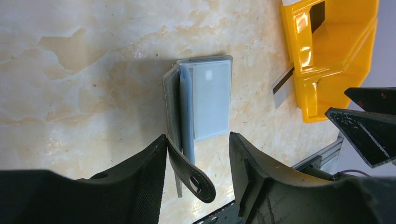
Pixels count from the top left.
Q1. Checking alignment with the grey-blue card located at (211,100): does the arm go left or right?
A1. The grey-blue card located at (211,100)? right.

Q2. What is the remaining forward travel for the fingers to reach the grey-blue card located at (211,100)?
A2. 3.2 inches in the pointing direction.

